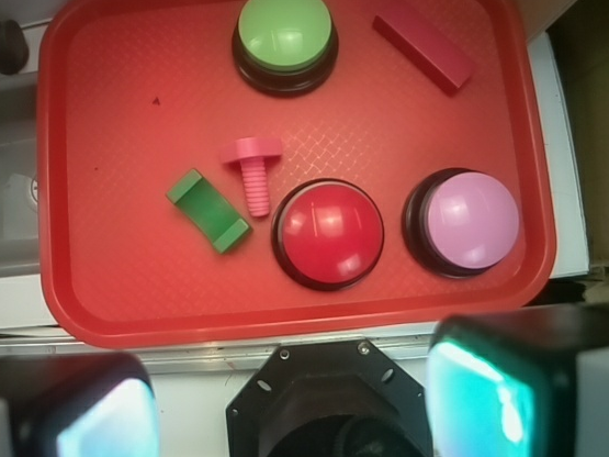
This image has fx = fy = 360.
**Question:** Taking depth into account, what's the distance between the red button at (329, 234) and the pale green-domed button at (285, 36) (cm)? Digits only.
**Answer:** 15.6

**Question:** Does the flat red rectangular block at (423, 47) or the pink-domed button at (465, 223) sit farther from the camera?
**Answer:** flat red rectangular block

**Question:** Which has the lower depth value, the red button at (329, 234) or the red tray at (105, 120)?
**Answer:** red button

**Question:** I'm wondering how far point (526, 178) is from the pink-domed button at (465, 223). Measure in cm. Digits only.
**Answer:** 8.9

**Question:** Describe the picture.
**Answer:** A red tray holds three domed buttons in green, red and light purple, along with a pink bolt, a green arch-shaped block and a red bar-shaped block, with gripper parts at the bottom edge.

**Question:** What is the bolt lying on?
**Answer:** The tray

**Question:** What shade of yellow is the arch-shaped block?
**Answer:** Green

